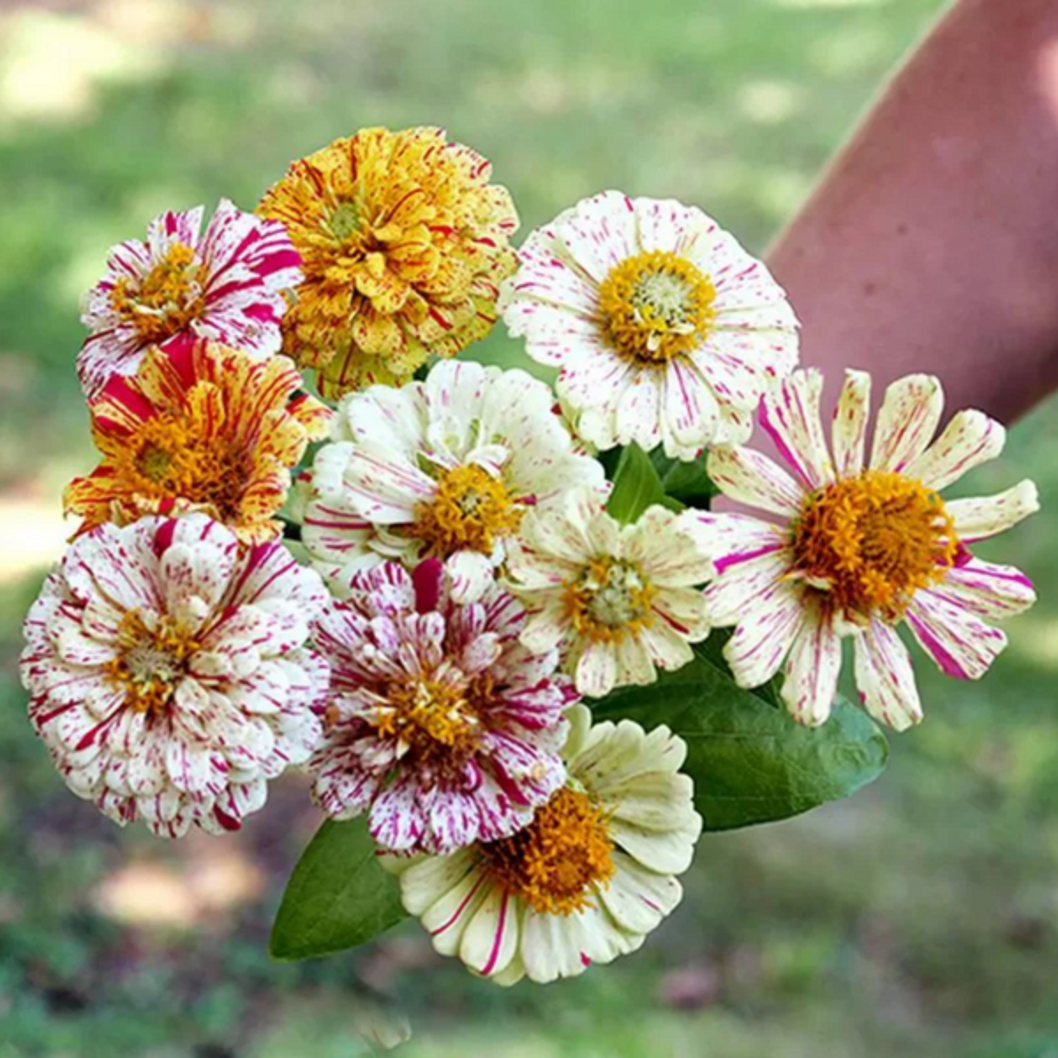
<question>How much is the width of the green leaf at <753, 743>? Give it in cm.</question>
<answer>3</answer>
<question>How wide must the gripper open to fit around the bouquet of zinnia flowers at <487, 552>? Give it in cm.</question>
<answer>21</answer>
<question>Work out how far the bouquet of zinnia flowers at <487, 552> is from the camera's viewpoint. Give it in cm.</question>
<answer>51</answer>
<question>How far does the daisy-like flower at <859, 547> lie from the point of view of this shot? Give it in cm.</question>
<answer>50</answer>
